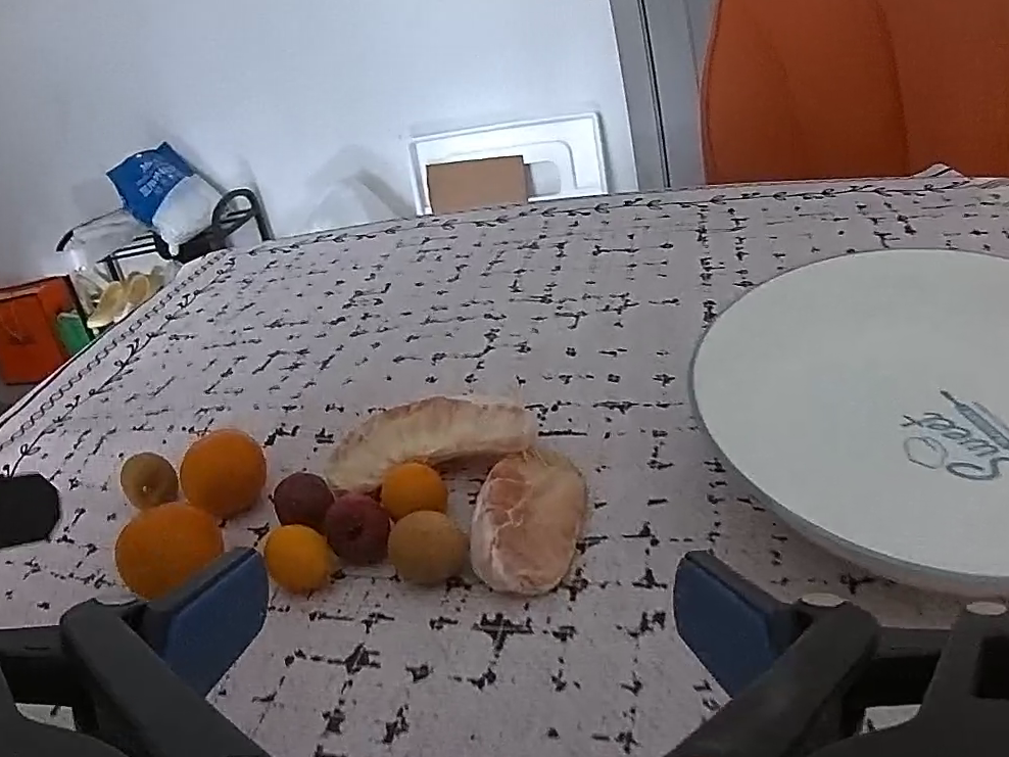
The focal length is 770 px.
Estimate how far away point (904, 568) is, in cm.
16.8
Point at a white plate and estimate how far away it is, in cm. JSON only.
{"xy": [965, 423], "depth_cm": 24.8}
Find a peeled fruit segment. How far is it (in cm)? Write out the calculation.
Location: (534, 497)
Endpoints: (474, 510), (579, 533)
Size in pixels = sqrt((579 - 474)**2 + (533 - 510)**2) = 107 px
Real size ~ 3.7 cm
Distance = focal length * real size / size in pixels = 770 * 3.7 / 107 = 26.6 cm
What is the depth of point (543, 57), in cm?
162.0
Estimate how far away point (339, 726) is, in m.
0.21
